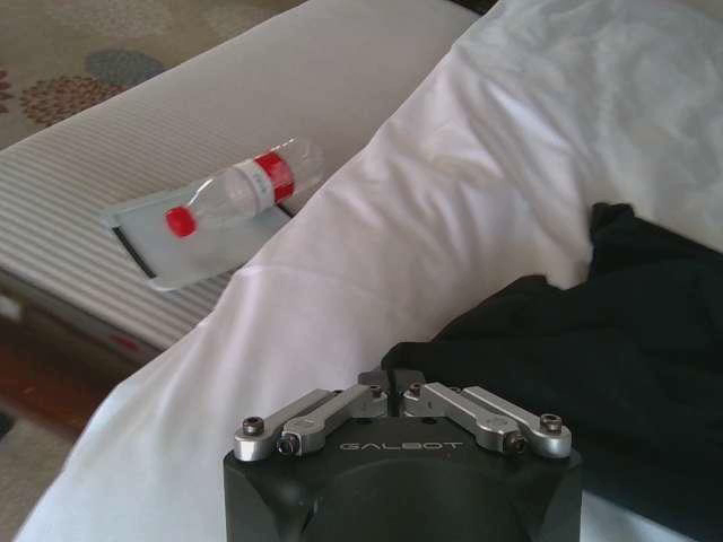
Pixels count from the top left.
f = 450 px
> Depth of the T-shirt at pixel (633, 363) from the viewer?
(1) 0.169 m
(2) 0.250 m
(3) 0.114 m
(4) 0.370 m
2
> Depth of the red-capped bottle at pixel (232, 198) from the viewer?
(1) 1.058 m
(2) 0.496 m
2
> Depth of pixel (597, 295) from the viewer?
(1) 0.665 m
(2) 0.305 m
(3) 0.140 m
2
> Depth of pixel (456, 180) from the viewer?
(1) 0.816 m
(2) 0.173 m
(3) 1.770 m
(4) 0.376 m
4
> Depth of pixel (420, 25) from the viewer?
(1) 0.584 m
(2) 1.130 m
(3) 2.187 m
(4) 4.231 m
2
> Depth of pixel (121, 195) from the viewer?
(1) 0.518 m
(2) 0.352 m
1
